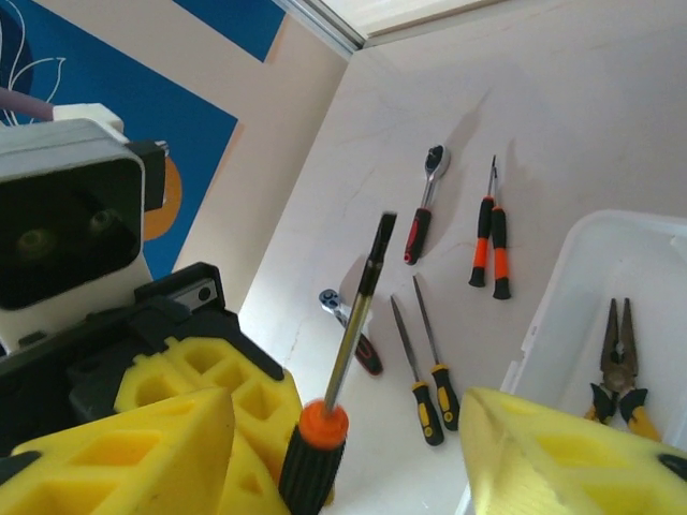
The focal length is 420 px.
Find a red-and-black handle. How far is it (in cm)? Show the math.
Position in the image: (423, 215)
Edge pixels: (409, 264), (425, 209)
Size in the image = √((425 - 409)² + (264 - 209)²) = 57 px
True size ≈ 6.7 cm
Depth = focal length · true size / size in the image = 420 · 6.7 / 57 = 49.4 cm
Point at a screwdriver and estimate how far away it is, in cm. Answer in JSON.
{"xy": [318, 437], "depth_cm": 9.1}
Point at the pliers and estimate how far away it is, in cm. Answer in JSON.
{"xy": [616, 392], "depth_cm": 29.4}
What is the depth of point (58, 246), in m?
0.115
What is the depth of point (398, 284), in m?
0.500
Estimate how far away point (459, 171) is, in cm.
48.5
